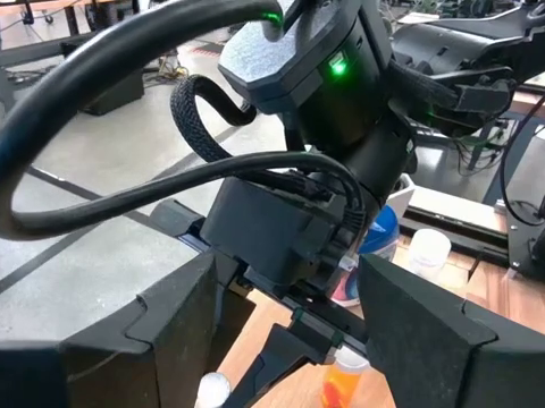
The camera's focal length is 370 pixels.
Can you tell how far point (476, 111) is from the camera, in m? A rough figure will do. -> 0.19 meters
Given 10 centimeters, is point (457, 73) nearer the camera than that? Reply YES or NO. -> NO
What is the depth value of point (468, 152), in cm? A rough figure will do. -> 257 centimeters
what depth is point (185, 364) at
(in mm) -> 73 millimeters
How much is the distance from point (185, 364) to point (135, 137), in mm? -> 3026 millimeters
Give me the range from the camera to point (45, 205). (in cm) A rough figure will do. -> 210 centimeters
